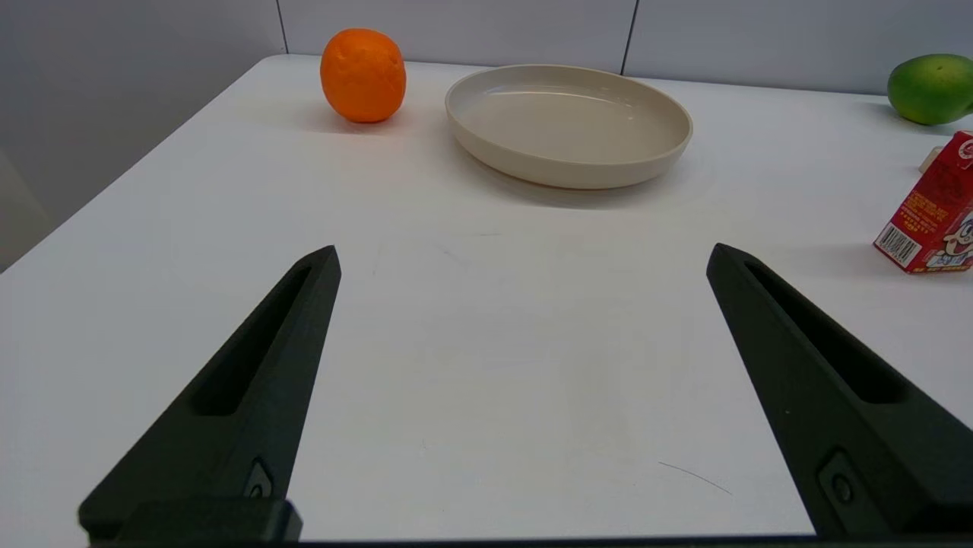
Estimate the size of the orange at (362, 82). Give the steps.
Real size ≈ 7.5 cm
Opposite edges: (362, 29), (362, 122)
Apparent size = 122 − 29 = 93 px
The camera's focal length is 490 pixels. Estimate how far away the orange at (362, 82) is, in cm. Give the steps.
Distance from the camera = focal length × real size / apparent size = 490 × 7.5 / 93 = 39.5 cm
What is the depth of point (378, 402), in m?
0.231
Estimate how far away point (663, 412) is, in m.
0.234
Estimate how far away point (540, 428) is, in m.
0.225
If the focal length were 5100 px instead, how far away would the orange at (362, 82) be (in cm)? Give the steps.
Distance from the camera = focal length × real size / apparent size = 5100 × 7.5 / 93 = 411.3 cm
